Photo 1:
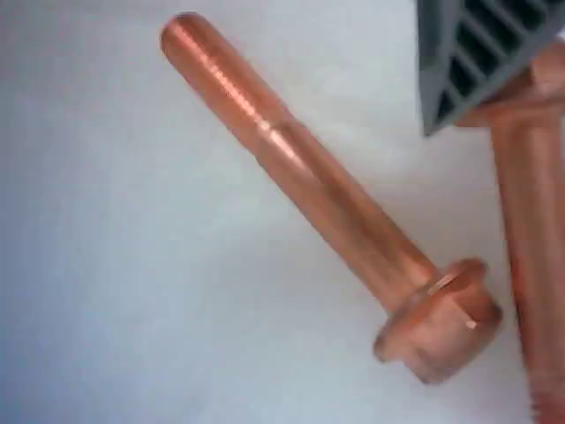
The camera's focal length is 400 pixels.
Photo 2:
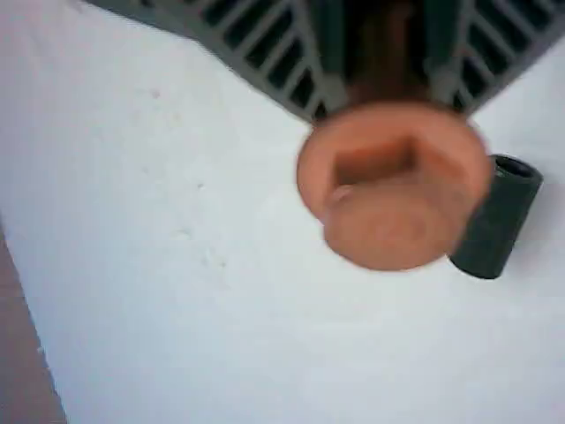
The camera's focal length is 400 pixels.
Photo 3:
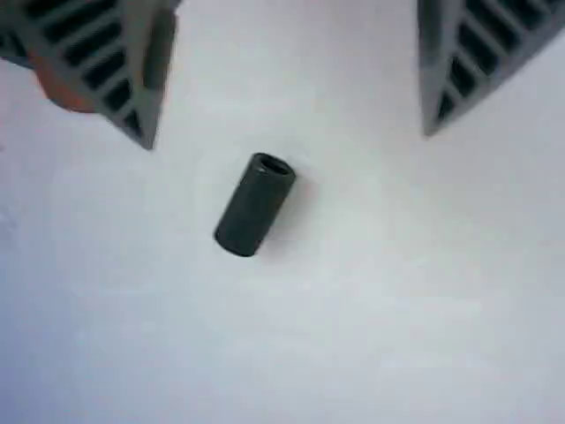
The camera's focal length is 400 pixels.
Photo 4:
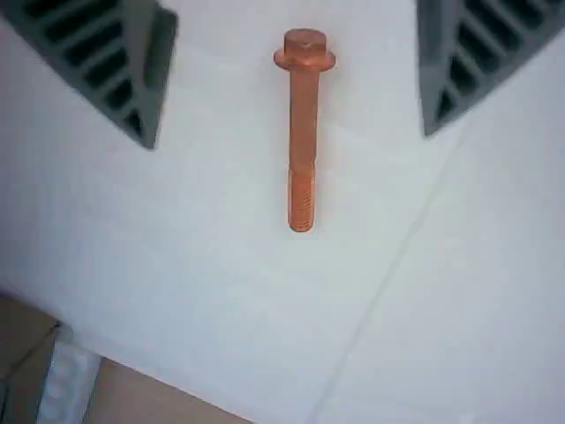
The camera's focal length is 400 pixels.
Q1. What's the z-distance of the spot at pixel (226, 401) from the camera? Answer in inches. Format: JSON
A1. {"answer_in": 9.2}

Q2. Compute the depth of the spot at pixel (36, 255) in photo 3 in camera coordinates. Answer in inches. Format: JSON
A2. {"answer_in": 9.3}

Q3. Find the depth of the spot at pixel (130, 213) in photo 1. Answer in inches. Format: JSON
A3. {"answer_in": 5.0}

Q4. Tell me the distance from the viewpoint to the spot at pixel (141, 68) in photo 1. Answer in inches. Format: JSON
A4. {"answer_in": 4.9}

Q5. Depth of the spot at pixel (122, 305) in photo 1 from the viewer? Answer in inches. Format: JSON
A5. {"answer_in": 5.1}

